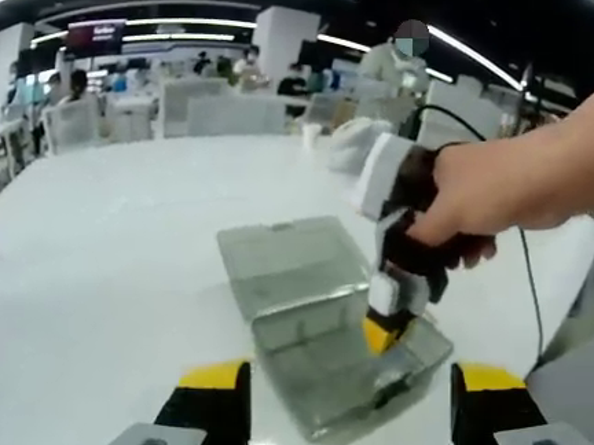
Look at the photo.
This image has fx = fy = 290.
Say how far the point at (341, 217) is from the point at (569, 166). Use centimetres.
48 centimetres
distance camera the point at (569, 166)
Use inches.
4 inches
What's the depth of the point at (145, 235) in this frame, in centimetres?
44 centimetres
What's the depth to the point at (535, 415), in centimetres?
5 centimetres
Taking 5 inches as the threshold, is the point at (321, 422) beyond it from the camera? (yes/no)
yes
